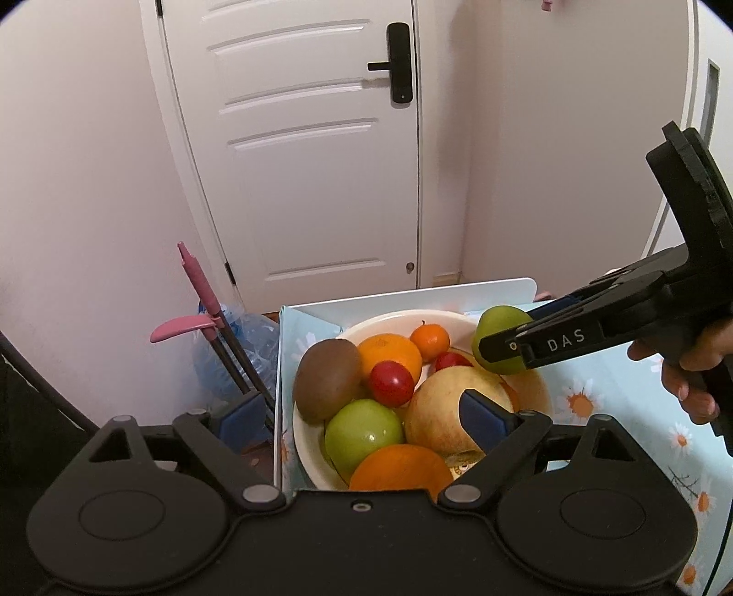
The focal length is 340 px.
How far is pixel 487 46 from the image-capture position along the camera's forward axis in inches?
28.20

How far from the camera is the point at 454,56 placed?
818 mm

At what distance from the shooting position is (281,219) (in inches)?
46.44

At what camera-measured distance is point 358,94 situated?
90.0cm

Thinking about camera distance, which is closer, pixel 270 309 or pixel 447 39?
pixel 447 39

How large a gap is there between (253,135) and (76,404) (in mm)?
917

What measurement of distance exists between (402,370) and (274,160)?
101.7 centimetres

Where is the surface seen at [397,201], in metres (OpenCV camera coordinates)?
(0.129, -0.420, 1.182)

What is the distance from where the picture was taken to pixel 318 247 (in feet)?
4.20

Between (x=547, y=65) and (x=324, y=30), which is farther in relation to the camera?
(x=324, y=30)

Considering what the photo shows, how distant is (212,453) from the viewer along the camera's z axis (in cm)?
7.3

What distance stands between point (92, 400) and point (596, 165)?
1.07 metres

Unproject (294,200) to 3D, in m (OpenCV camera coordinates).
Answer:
(-0.238, -0.410, 1.136)

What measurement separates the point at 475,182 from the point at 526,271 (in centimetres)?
41.2

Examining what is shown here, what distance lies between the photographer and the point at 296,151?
1010mm

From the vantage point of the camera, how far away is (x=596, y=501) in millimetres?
49

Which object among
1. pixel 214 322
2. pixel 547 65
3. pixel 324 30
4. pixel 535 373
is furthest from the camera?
pixel 324 30

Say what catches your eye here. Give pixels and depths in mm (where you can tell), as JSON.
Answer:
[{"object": "green apple", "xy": [363, 434], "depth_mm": 210}, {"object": "cream bowl", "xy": [394, 316], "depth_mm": 312}, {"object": "tablecloth", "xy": [618, 403], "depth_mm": 256}, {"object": "kiwi", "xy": [328, 384], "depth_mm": 230}, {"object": "white door", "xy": [312, 136], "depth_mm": 984}, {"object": "large water bottle", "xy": [261, 341]}]
